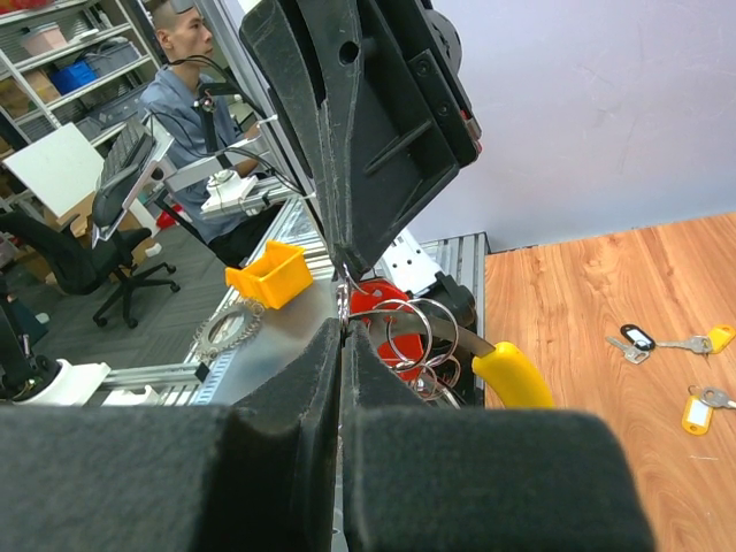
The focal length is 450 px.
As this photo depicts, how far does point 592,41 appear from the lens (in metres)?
0.616

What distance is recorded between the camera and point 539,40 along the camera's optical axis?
0.628m

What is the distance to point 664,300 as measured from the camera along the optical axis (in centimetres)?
58.9

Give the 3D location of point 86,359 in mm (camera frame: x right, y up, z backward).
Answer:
(-1841, -571, -2940)

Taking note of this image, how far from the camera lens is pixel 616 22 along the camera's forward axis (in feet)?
1.955

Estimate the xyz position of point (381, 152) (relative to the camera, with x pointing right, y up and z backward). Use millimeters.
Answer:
(6, 45, -168)

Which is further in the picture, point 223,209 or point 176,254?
point 176,254

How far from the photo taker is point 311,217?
2.857 feet

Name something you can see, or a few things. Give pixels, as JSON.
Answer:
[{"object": "red tag", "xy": [361, 301]}]

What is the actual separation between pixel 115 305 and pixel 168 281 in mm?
536

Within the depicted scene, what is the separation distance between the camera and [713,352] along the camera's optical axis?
509mm

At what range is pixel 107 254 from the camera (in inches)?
114.02

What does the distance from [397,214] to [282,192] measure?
1.238 metres

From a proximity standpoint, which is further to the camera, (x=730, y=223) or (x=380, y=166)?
(x=730, y=223)

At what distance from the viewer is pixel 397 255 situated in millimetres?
554

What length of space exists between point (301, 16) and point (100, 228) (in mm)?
561

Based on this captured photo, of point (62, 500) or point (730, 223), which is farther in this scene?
point (730, 223)

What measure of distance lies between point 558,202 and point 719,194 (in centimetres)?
24.0
